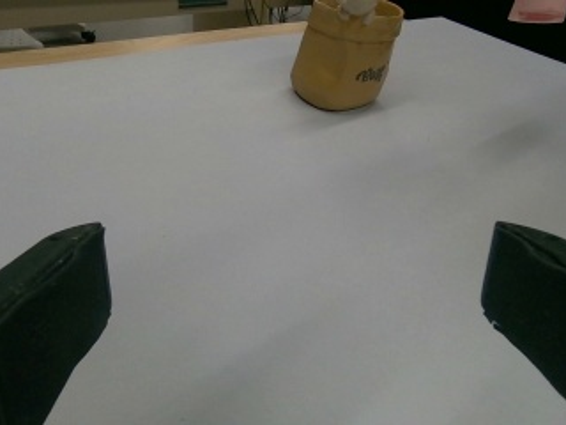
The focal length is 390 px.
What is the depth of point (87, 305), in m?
0.078
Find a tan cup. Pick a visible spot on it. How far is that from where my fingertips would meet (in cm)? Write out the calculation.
Where the fingertips would meet: at (287, 238), depth: about 11.4 cm
Tan cup: at (338, 73), depth: about 31.1 cm
Ahead = object depth - fingertip depth = 31.1 - 11.4 = 19.7 cm
Right of the fingertips: about 5.8 cm
Down from the fingertips: about -12.0 cm
Total distance = sqrt(ahead^2 + right^2 + down^2) = sqrt(19.7^2 + 5.8^2 + (-12.0)^2) = 23.8 cm
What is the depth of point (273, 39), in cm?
45.8
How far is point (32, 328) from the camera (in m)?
0.062
